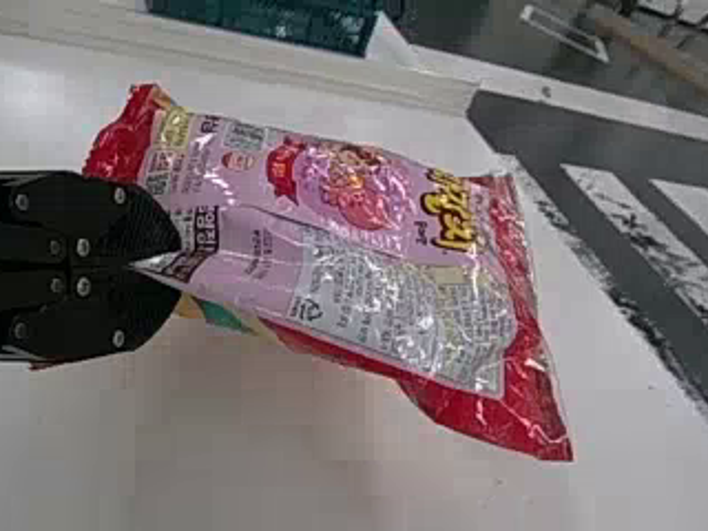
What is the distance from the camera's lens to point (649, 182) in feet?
9.749

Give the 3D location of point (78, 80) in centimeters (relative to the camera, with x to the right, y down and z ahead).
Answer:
(-26.0, -17.4, 43.5)

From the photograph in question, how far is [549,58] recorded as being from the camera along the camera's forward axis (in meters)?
4.464

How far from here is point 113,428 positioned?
0.745 feet

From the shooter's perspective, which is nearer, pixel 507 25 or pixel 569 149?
pixel 569 149

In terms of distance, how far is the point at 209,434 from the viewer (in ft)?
0.794

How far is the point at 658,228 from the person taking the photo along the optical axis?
2.527m

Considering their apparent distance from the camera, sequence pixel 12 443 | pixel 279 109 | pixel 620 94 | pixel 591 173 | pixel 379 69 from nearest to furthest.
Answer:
pixel 12 443 → pixel 279 109 → pixel 379 69 → pixel 591 173 → pixel 620 94

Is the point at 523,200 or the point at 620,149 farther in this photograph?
the point at 620,149

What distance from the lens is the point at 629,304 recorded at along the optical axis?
1.916 metres

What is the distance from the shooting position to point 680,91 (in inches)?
209.04

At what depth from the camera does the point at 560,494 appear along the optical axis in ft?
0.956

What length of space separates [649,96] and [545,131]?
242.4 cm

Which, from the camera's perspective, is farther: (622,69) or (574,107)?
(622,69)

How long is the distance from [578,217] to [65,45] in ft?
7.486

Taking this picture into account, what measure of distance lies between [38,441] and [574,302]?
16.20 inches

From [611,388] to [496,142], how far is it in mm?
2453

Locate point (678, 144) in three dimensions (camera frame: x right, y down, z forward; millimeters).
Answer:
(2482, -927, 3795)

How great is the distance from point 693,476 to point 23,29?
68.4cm

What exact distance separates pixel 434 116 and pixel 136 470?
0.561 m

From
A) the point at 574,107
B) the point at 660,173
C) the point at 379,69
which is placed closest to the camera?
the point at 379,69

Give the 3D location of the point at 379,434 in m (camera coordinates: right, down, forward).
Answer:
(0.014, 0.097, 0.277)

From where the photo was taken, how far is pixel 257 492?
23.1 cm
